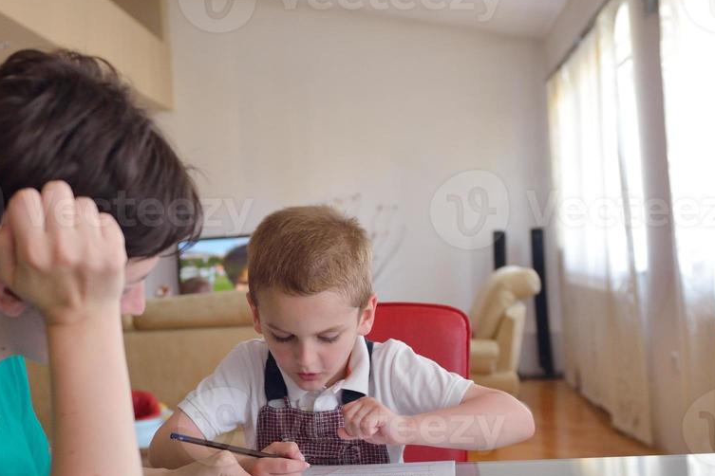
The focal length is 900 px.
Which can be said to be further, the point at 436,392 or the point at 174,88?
the point at 174,88

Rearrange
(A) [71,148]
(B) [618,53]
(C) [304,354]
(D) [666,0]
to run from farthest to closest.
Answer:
(B) [618,53] → (D) [666,0] → (C) [304,354] → (A) [71,148]

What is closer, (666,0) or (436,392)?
(436,392)

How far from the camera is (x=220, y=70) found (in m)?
7.63

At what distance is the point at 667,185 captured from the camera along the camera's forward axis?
4.26 metres

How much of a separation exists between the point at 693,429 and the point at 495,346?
1.20 meters

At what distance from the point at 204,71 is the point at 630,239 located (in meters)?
4.26

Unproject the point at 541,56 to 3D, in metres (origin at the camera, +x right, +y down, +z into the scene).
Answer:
(1.49, -1.48, 7.50)

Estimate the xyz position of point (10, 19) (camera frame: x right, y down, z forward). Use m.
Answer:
(-1.76, -1.11, 4.46)

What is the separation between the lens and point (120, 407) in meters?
0.72

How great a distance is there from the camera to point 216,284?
24.5 feet

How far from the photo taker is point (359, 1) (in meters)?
7.18

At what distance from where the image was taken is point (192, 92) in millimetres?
7629

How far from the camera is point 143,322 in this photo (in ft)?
12.3

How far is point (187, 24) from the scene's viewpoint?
7720mm

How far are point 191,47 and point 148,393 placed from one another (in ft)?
16.2

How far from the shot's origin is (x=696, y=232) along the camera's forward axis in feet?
11.9

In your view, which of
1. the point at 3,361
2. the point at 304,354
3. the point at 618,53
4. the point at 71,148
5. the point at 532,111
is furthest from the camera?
the point at 532,111

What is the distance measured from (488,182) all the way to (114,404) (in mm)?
6969

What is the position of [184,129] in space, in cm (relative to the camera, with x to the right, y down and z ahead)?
(-149, -93, 766)

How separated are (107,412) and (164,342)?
309 centimetres

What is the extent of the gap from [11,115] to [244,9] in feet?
23.7

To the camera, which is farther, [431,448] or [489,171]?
[489,171]
